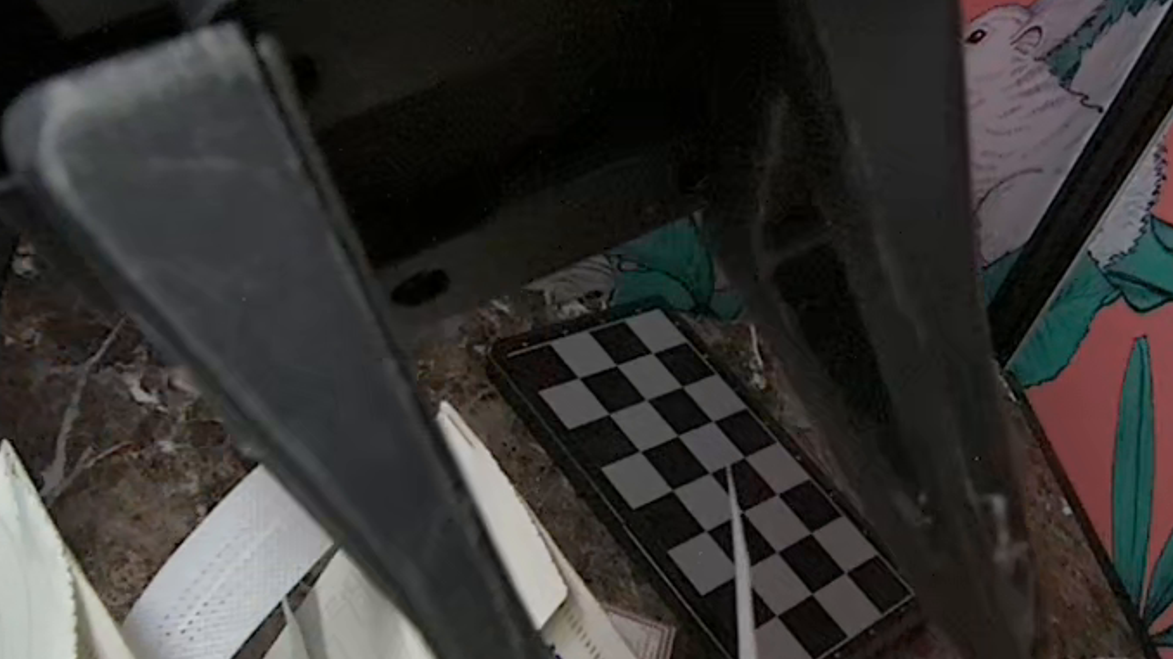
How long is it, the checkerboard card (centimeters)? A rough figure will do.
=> 26
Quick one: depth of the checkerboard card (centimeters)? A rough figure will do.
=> 72
